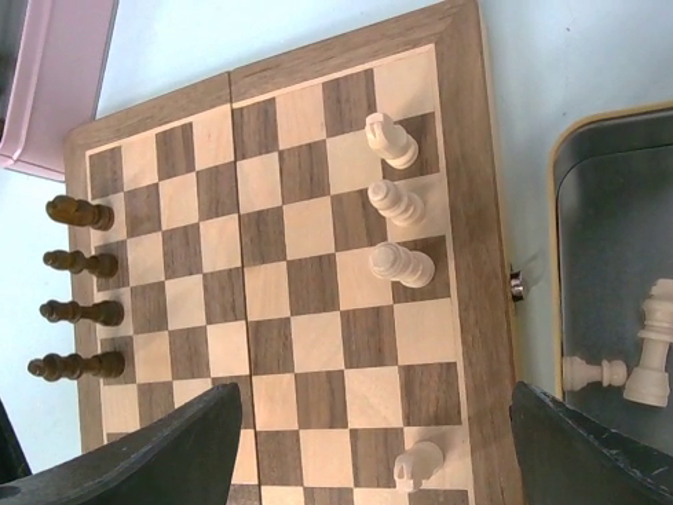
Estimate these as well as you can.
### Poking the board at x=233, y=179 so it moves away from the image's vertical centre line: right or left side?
Right.

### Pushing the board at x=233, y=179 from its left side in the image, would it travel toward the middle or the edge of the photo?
The middle.

